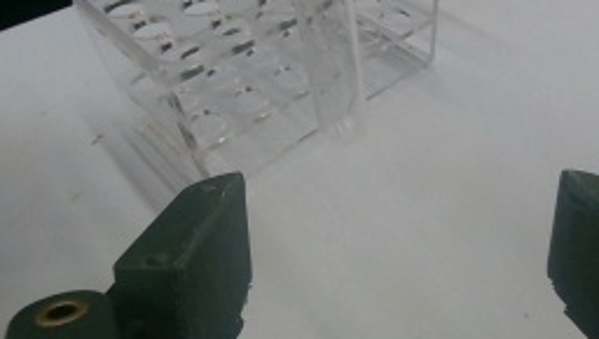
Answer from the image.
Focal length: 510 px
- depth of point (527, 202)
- 21.9cm
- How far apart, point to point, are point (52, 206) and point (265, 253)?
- 11.2cm
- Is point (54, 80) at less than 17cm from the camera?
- no
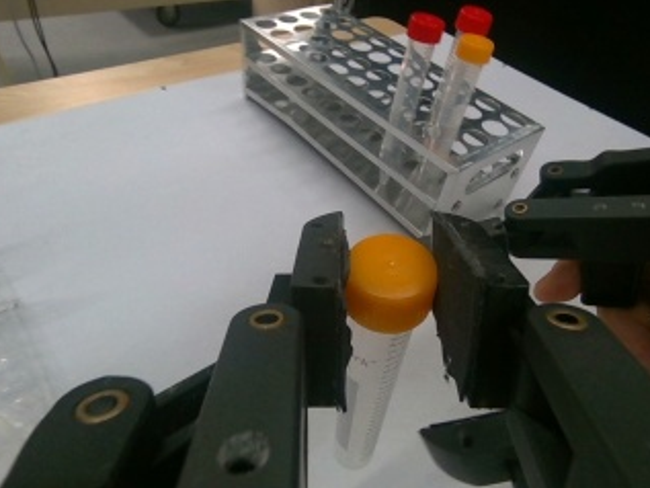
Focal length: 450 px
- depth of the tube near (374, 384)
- 10.9cm
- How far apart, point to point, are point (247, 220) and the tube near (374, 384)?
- 22.3cm
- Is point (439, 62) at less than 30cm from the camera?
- no
